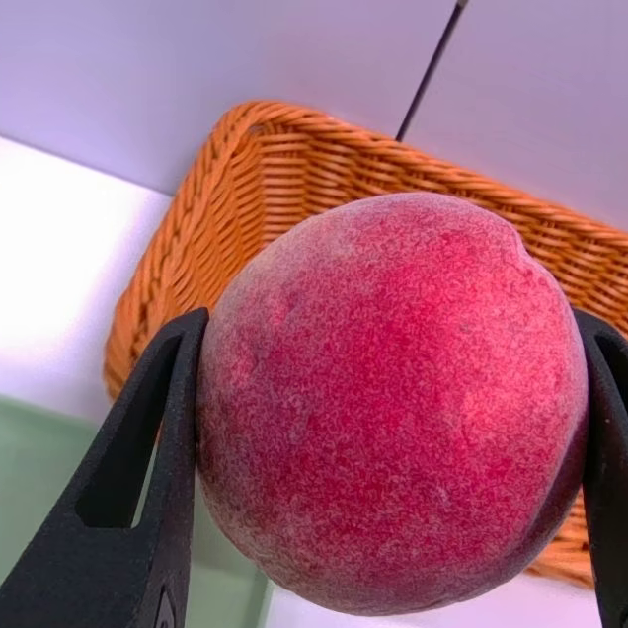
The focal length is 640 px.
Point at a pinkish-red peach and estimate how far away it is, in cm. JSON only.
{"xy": [394, 361], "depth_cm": 9.1}
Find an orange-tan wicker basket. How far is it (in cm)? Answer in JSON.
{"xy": [289, 164], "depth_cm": 32.6}
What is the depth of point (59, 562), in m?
0.075
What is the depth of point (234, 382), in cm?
9.9
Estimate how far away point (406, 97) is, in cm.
31.0
